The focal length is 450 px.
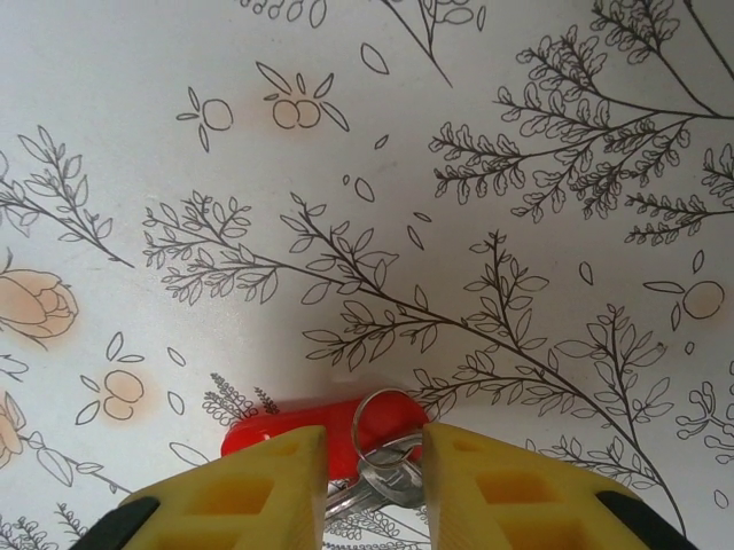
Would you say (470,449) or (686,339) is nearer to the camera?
(470,449)

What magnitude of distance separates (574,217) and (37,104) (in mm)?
105

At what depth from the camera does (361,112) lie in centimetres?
8.4

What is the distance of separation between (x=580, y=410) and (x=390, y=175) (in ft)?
0.235

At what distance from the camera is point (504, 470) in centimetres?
7.0

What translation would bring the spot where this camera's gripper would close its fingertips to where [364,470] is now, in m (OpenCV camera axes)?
(-0.003, 0.010, 0.011)

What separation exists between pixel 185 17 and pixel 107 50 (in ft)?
0.051

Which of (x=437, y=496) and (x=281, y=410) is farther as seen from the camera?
(x=281, y=410)

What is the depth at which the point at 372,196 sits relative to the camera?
0.089 m

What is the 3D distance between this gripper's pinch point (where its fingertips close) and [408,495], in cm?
2.7

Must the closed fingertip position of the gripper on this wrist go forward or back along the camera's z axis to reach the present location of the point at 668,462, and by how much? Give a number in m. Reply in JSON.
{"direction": "forward", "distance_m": 0.018}

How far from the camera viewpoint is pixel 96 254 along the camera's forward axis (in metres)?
0.091

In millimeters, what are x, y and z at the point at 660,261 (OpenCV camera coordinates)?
(62, -3, 94)

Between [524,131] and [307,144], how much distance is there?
42 mm

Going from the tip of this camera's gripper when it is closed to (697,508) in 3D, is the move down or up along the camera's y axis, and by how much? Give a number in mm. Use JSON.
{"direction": "down", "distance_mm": 26}

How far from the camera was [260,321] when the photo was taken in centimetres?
9.7

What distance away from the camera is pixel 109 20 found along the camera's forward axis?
0.256ft

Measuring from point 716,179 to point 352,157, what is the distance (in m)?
0.073

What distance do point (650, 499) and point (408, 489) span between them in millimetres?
64

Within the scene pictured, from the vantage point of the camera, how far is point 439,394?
0.103m

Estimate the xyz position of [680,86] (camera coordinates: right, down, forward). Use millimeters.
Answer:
(58, -35, 83)

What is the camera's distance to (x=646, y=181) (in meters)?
0.089

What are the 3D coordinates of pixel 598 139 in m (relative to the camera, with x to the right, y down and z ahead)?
(0.044, -0.026, 0.086)

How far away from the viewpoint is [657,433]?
0.356 feet

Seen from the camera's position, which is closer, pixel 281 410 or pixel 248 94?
pixel 248 94
